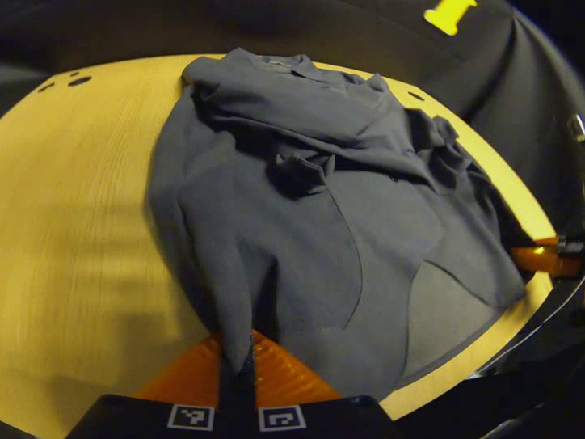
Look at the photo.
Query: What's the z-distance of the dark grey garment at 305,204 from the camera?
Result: 20.1 cm
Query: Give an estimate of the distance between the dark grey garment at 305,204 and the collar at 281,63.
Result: 47.0 cm
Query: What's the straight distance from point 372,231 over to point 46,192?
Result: 29.1 cm
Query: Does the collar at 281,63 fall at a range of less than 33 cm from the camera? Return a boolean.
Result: false
